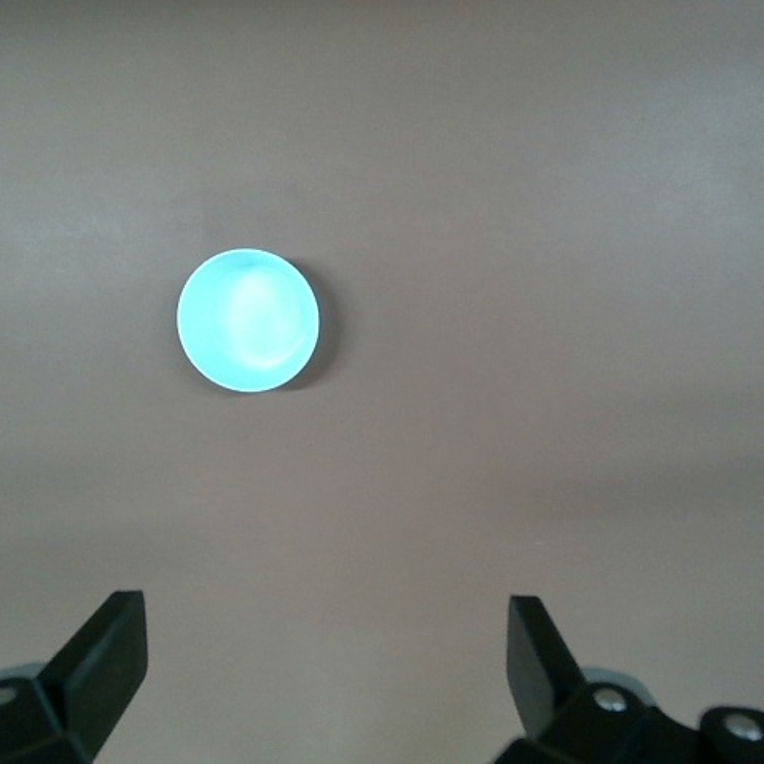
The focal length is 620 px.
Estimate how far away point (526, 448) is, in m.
0.569
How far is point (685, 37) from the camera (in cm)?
50.6
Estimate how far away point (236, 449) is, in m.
0.582
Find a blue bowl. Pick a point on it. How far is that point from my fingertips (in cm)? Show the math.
Where the fingertips would meet: pixel (332, 608), depth ≈ 16.4 cm
Blue bowl: pixel (247, 303), depth ≈ 55.4 cm
Ahead = object depth - fingertip depth = 55.4 - 16.4 = 39.0 cm
Right of the fingertips ≈ -10.2 cm
Down from the fingertips ≈ -13.3 cm
Total distance = √(ahead² + right² + down²) = √(39.0² + (-10.2)² + (-13.3)²) = 42.4 cm
